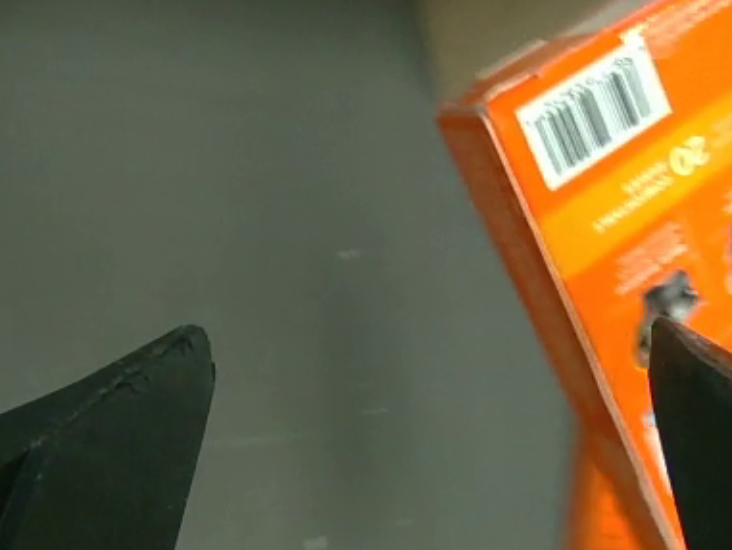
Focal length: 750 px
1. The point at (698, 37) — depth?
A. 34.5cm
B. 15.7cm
B.
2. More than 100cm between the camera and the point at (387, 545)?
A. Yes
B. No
B.
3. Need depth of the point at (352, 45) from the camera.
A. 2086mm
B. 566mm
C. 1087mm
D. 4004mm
B.
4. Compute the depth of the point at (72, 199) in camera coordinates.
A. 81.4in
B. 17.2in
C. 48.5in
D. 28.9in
B.
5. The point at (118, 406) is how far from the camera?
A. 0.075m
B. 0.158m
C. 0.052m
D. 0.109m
D.
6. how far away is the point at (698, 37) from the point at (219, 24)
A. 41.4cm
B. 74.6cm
A.
